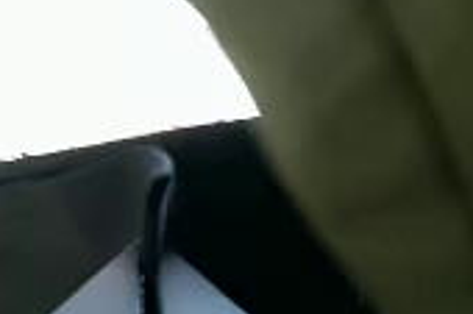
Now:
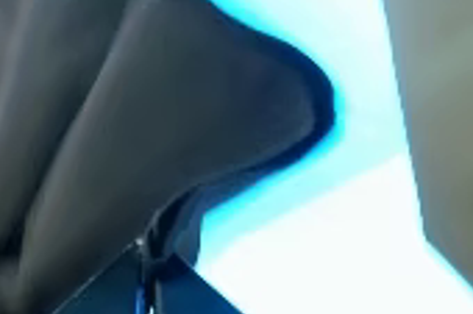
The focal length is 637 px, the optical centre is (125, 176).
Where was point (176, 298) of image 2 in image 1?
on the gripper
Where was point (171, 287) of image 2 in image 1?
on the gripper
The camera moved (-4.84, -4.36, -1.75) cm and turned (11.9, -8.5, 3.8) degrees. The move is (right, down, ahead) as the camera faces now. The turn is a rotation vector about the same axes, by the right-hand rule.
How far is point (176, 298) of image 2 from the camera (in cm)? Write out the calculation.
Match in image 1: it moves with the camera, so can't triangulate
Depth by eye: about 12.9 cm
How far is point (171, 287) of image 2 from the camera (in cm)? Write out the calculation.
Match in image 1: it moves with the camera, so can't triangulate
Depth by eye: about 13.4 cm
